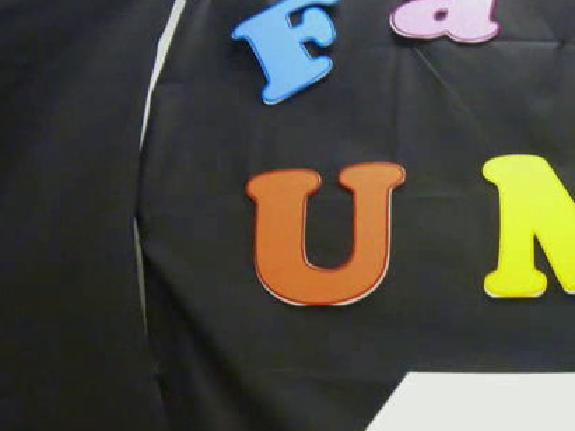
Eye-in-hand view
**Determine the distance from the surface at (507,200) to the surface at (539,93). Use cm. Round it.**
approx. 26 cm

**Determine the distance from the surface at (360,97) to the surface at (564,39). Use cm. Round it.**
approx. 42 cm

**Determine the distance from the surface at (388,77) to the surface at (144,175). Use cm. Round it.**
approx. 55 cm

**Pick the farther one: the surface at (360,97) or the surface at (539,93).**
the surface at (360,97)

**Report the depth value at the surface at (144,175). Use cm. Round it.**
approx. 98 cm

